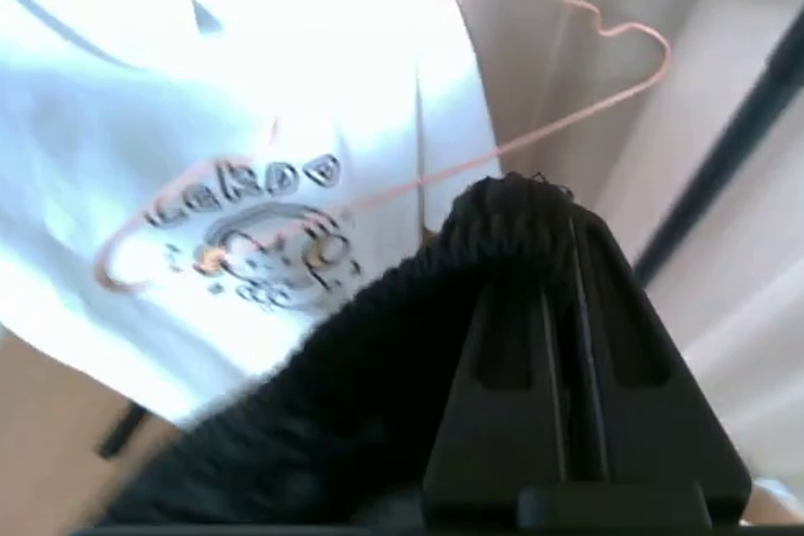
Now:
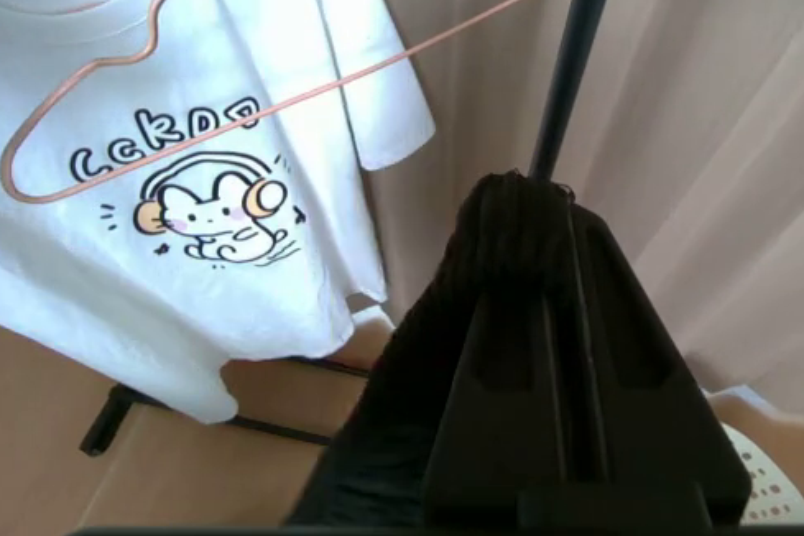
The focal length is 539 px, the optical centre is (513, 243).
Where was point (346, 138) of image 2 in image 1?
[415, 199]
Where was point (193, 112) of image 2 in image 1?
[272, 166]
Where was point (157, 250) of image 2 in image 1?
[211, 290]
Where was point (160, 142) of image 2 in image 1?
[236, 193]
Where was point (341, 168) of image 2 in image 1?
[405, 226]
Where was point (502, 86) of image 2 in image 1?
[582, 165]
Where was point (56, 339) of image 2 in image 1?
[100, 371]
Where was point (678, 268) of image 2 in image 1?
[730, 360]
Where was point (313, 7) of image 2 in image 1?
[409, 75]
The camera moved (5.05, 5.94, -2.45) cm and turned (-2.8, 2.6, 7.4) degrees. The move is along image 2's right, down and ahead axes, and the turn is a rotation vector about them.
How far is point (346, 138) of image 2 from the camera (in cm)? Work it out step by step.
Same point in image 1: (415, 199)
Lens distortion: small
Corrected for the turn = (415, 199) rotated by (2.8, -2.6, -7.4) degrees = (382, 187)
Disparity in y = 187 − 138 = 49 px
Pixels from centre = 187 − 243 = -56 px
Depth = (focal length × move down − pixels from centre × move ahead) / disparity = (539 × 5.94 − (-56) × (-2.45)) / 49 = (3201.66 − 137.2) / 49 = 3064.46 / 49 = 62.5 cm
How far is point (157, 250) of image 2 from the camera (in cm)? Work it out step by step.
Same point in image 1: (211, 290)
Lens distortion: small
Corrected for the turn = (211, 290) rotated by (2.8, -2.6, -7.4) degrees = (187, 305)
Disparity in y = 305 − 250 = 55 px
Pixels from centre = 305 − 243 = 62 px
Depth = (focal length × move down − pixels from centre × move ahead) / disparity = (539 × 5.94 − 62 × (-2.45)) / 55 = (3201.66 − (-151.9)) / 55 = 3353.56 / 55 = 61.0 cm
